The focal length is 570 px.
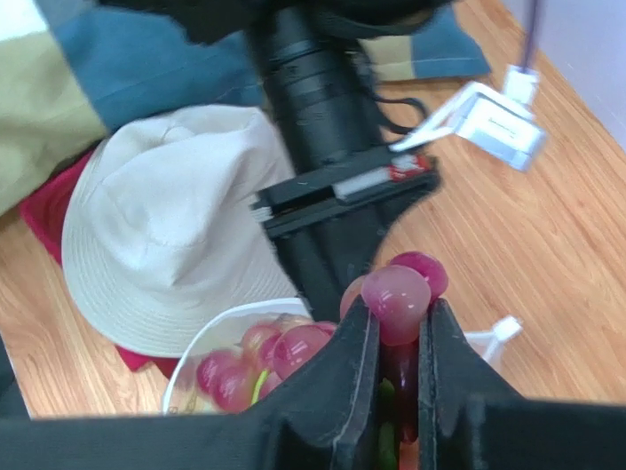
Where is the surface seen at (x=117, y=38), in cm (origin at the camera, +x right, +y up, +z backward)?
(-18.1, 18.5, -57.4)

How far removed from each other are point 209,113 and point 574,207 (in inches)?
16.42

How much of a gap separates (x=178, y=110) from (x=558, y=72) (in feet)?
1.567

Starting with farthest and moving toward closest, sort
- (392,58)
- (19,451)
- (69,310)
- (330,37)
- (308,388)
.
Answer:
(392,58), (69,310), (330,37), (308,388), (19,451)

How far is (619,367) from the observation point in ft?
1.826

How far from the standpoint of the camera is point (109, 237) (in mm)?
493

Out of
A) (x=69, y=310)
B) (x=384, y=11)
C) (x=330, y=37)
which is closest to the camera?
(x=384, y=11)

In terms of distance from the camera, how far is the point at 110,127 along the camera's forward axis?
0.594 metres

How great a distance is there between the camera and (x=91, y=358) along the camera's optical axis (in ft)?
1.895

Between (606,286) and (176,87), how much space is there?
502 millimetres

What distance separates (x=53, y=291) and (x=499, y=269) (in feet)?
1.503

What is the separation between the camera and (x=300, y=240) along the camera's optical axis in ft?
1.066

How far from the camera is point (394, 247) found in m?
0.618

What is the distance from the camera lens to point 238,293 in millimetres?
526

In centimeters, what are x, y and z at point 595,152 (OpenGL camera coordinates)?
(34.8, 10.3, -66.5)

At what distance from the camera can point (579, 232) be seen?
622 millimetres

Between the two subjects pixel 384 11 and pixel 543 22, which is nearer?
pixel 384 11

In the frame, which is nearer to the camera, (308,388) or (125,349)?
(308,388)

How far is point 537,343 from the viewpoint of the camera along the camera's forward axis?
0.570m

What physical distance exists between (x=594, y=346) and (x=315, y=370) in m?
0.564

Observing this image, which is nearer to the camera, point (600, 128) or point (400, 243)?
point (400, 243)

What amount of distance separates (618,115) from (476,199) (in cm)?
21.2

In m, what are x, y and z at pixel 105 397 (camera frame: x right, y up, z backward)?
(-0.190, -0.152, -0.562)
